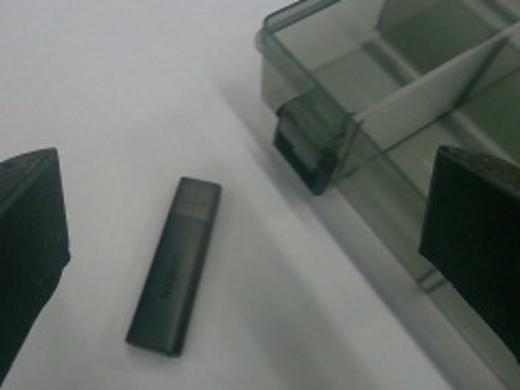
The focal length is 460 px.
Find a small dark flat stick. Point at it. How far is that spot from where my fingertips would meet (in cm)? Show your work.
Where the fingertips would meet: at (248, 218), depth ≈ 11.2 cm
Small dark flat stick: at (175, 265), depth ≈ 15.4 cm
Forward = object depth - fingertip depth = 15.4 - 11.2 = 4.2 cm
Right of the fingertips ≈ -2.1 cm
Down from the fingertips ≈ 1.9 cm
Total distance = √(forward² + right² + down²) = √(4.2² + (-2.1)² + 1.9²) = 5.1 cm
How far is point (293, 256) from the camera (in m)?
0.16
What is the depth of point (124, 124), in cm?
18.9
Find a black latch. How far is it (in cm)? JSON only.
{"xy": [310, 137], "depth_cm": 15.1}
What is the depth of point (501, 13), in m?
0.21
